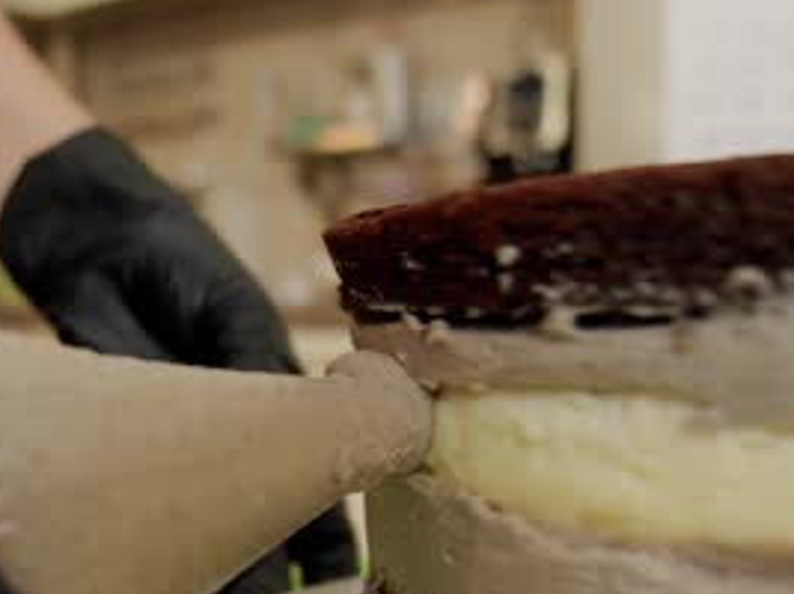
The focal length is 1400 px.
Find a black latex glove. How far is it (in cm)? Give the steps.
Position in the image: (153, 307)
Edges: (52, 152), (325, 580)
Span in pixels = sqrt((325 - 52)**2 + (580 - 152)**2) = 508 px
Physical span ~ 16.0 cm
Distance = focal length * physical span / span in pixels = 1400 * 16.0 / 508 = 44.1 cm
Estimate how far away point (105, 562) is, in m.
0.186
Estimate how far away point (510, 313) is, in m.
0.240
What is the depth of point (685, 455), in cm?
22.4
